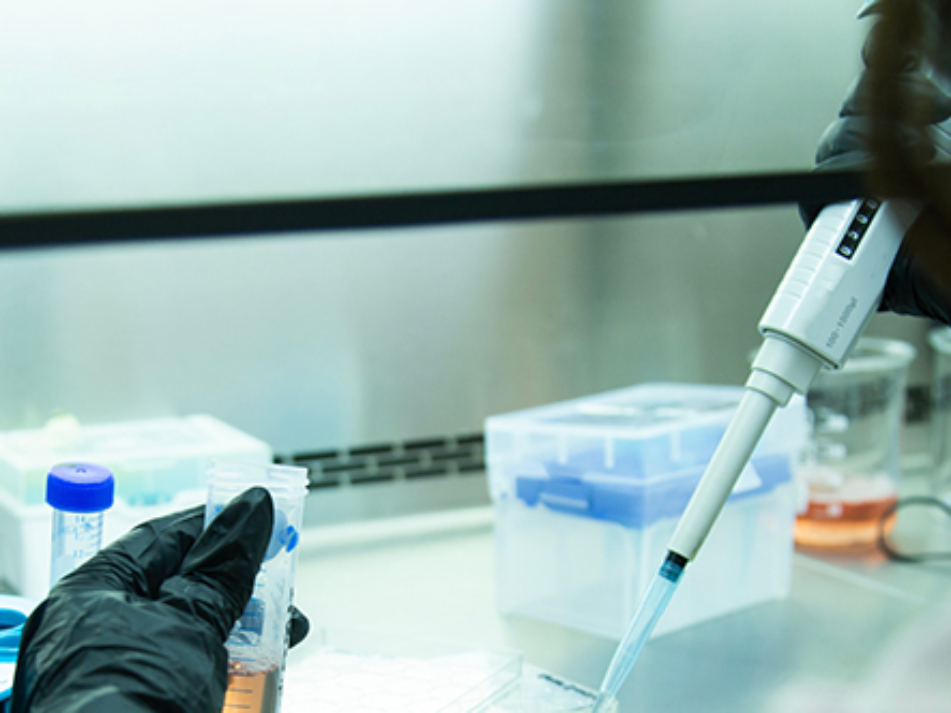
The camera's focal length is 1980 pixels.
The width of the white storage box near column 634, row 505 is 11.4 cm.
The distance of the black nitrile glove near column 140, row 636 from the white storage box near column 634, row 505 is about 36.5 cm.
The black nitrile glove near column 140, row 636 appears at a camera distance of 56.3 cm.
The distance between the lens and the white storage box near column 634, row 505 is 86.9 cm.
